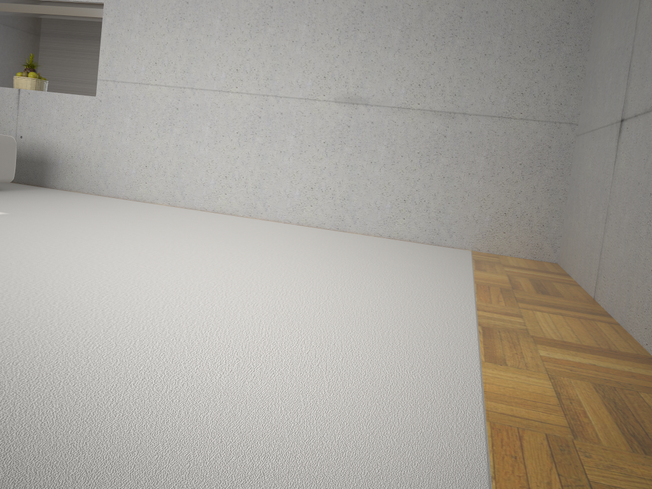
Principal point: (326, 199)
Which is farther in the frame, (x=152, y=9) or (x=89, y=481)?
(x=152, y=9)

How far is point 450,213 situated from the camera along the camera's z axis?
5.00m

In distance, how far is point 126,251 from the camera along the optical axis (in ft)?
10.6

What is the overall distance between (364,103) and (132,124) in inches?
94.1

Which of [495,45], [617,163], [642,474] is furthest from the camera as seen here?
[495,45]

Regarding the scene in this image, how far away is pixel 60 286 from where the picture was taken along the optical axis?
2372 millimetres

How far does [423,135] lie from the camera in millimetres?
5027

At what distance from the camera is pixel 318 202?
5.28 metres

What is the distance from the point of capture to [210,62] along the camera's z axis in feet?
18.0

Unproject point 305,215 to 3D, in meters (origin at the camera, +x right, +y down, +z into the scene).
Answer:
(-0.19, 0.15, 5.32)

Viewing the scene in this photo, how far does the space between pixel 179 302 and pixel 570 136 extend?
3708 millimetres

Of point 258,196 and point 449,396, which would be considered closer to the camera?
point 449,396

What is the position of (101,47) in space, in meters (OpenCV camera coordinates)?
(-2.30, -1.56, 5.76)

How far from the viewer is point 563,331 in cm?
260

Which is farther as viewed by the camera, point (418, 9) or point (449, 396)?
point (418, 9)

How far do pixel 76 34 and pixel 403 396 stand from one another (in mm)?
10747

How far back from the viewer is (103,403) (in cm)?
140

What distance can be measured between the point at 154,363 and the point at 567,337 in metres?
1.80

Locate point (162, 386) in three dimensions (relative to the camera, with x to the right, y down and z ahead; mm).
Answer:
(-444, 508, 1532)

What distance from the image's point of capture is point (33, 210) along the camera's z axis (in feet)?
14.2

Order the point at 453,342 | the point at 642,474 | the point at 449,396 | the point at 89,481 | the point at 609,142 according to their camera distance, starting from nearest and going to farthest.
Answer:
the point at 89,481
the point at 642,474
the point at 449,396
the point at 453,342
the point at 609,142

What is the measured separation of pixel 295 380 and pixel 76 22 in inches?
419

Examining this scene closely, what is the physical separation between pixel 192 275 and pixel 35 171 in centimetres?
406
